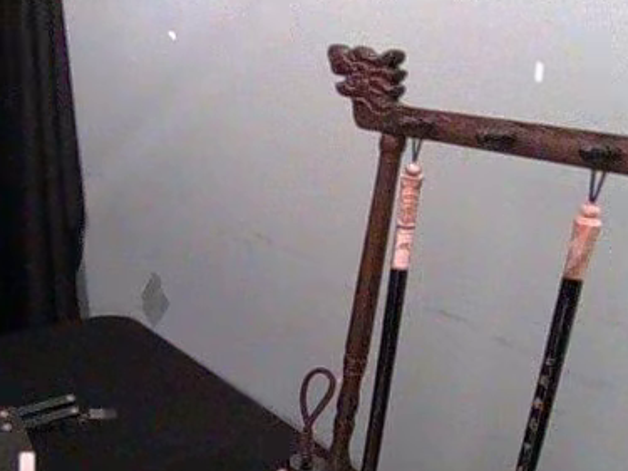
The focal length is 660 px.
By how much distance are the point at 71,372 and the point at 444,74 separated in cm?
51.8

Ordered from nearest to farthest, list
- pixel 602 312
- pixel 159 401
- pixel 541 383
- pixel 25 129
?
pixel 541 383
pixel 602 312
pixel 159 401
pixel 25 129

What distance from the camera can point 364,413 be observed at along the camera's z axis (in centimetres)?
59.5

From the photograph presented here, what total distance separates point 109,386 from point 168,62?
0.36 m

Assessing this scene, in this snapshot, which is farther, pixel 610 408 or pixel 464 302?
pixel 464 302

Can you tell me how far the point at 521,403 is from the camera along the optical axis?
1.564ft

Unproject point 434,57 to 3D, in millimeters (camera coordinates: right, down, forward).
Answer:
(85, -125, 491)

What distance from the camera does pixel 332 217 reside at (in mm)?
590

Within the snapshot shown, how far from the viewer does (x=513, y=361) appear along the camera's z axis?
0.48 meters

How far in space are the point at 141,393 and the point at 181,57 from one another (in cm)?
36.5

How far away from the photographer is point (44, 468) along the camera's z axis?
56.6 centimetres

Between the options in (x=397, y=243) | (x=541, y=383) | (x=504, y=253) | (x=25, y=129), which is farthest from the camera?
(x=25, y=129)

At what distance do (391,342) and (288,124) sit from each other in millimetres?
325

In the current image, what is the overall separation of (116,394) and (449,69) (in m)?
0.47

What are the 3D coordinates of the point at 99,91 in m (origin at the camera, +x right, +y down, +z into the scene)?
(-0.277, -0.185, 0.851)

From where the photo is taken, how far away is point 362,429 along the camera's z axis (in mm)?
599

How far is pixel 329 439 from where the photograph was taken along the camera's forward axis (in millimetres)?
638

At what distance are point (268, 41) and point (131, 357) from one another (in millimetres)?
403

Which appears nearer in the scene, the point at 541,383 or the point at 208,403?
the point at 541,383

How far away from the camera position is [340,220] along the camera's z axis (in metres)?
0.58

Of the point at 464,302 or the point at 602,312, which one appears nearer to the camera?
the point at 602,312

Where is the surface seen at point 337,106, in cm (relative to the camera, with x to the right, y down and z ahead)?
(1.8, -10.6, 56.6)

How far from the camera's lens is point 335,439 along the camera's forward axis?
377mm
